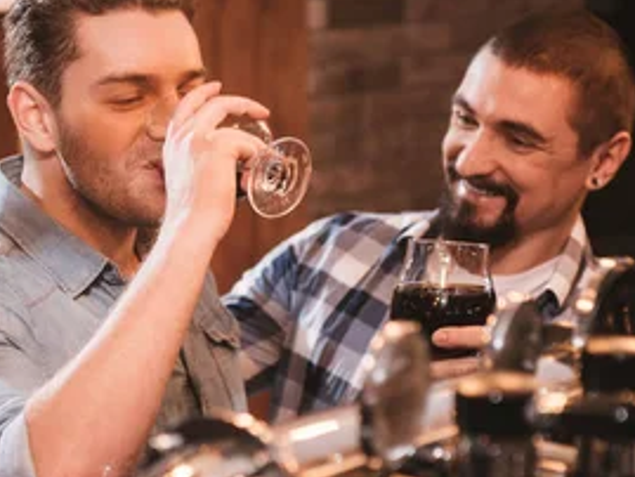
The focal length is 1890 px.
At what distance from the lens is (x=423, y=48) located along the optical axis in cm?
432

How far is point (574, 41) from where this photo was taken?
2.97m

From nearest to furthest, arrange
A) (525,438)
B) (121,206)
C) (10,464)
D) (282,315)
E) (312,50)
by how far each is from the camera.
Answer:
(525,438)
(10,464)
(121,206)
(282,315)
(312,50)

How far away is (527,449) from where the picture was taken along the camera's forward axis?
37.2 inches

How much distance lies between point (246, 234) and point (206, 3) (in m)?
0.47

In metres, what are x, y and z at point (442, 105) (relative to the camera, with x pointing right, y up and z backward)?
(0.29, 0.31, -4.39)

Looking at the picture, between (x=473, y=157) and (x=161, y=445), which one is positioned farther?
(x=473, y=157)

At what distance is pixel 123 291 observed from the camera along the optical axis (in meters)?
2.00

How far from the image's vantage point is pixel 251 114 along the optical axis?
210 cm

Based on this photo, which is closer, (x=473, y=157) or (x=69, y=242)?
(x=69, y=242)

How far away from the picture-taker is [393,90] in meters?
4.22

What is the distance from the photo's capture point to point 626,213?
5.05 metres

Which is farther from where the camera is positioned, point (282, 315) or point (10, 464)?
point (282, 315)

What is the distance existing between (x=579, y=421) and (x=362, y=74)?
3.13 m

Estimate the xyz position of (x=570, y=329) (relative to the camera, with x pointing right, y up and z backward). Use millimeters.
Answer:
(156, -56, -1182)

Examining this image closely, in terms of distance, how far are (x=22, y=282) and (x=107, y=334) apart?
11.2 inches

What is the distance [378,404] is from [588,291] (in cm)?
22

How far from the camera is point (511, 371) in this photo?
1025 mm

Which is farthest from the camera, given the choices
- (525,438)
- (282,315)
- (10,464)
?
(282,315)

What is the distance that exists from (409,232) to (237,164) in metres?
0.85

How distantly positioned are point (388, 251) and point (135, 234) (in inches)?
25.5

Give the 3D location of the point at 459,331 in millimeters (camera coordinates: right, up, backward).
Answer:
(158, -104, -2125)

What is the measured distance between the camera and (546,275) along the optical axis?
9.30 ft
